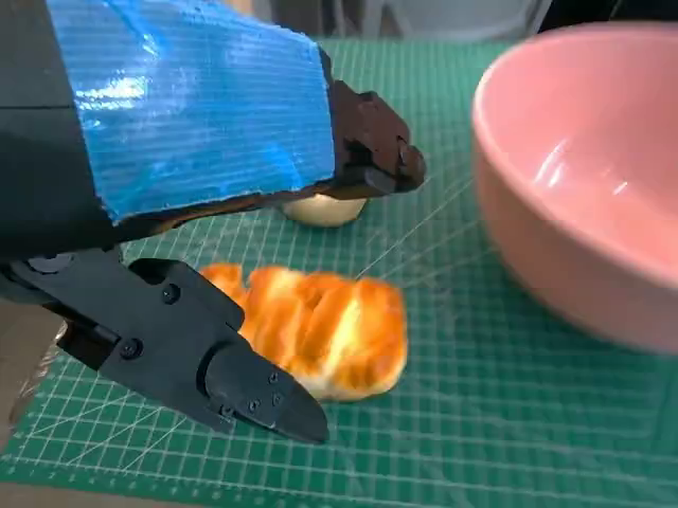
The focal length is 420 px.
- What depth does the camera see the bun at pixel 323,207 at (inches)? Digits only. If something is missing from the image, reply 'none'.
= 10.0
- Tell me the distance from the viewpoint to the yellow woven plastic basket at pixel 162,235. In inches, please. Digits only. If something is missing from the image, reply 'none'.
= none
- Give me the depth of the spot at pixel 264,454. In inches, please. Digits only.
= 7.3
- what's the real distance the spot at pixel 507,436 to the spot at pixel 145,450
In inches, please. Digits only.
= 6.5
